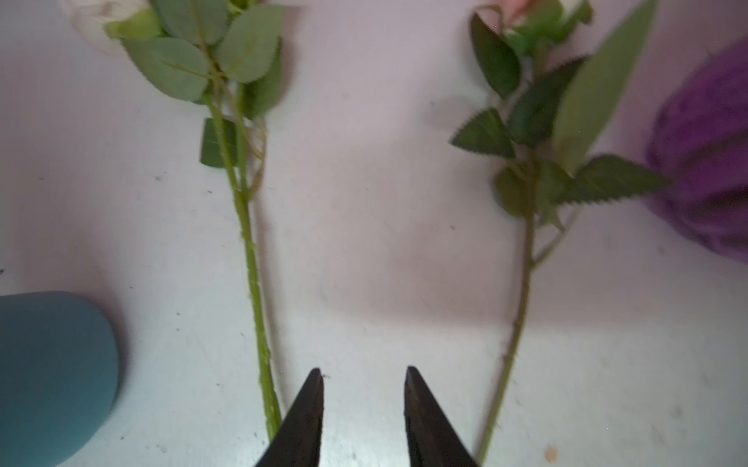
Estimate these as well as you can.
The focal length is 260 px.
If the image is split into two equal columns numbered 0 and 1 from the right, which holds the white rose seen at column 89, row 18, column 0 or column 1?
Column 1

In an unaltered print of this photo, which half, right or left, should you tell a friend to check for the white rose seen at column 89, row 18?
Left

